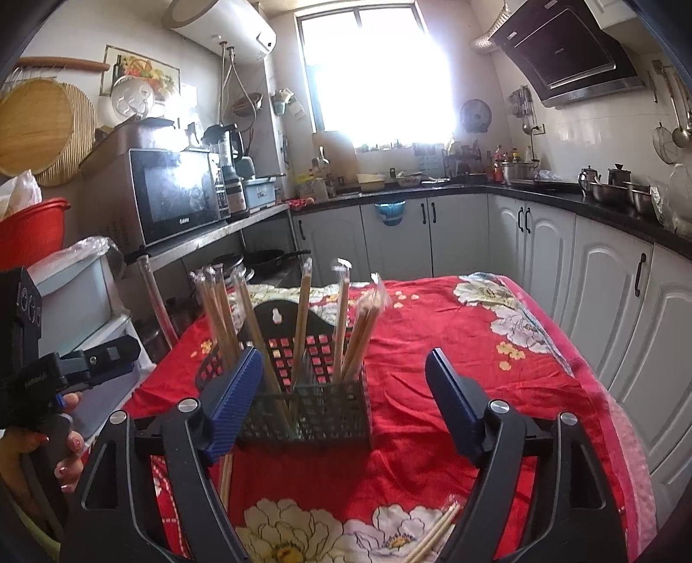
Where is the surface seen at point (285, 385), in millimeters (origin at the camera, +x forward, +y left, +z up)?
(309, 72, -125)

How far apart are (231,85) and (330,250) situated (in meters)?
1.354

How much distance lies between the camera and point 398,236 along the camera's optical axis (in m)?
1.571

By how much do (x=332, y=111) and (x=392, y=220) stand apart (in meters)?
1.198

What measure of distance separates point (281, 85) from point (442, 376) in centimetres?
238.9

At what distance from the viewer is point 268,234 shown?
1626 millimetres

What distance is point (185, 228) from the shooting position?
666 mm

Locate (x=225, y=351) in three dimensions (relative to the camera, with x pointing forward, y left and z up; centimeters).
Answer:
(28.2, 13.7, -7.8)

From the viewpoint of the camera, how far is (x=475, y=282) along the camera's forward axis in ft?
1.802

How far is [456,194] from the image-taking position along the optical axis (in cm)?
143.8

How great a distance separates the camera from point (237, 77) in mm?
1199

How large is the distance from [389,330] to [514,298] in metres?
0.283

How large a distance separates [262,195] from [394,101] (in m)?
1.407

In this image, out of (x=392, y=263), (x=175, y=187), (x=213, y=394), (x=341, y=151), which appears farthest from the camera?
(x=341, y=151)

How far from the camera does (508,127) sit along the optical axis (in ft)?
5.255

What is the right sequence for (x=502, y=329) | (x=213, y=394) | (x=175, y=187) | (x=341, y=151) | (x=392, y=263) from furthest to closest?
(x=341, y=151)
(x=392, y=263)
(x=175, y=187)
(x=502, y=329)
(x=213, y=394)

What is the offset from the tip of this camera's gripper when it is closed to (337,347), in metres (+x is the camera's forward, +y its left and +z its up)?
(0.093, 0.006, -0.017)

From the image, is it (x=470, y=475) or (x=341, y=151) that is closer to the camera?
(x=470, y=475)

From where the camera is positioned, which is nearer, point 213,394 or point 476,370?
point 213,394

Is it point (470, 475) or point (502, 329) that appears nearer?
point (470, 475)

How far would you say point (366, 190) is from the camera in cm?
179.7

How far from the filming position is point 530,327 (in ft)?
1.208

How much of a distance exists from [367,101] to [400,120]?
0.314 m

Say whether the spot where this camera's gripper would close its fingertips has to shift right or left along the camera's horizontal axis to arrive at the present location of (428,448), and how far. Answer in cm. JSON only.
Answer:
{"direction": "right", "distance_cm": 8.5}

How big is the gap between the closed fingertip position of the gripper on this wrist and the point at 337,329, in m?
0.090

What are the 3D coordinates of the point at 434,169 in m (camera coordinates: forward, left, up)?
(1.859, -0.710, 0.896)

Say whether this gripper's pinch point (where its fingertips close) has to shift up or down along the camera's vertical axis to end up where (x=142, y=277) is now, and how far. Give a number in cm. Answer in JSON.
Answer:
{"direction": "up", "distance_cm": 5.3}
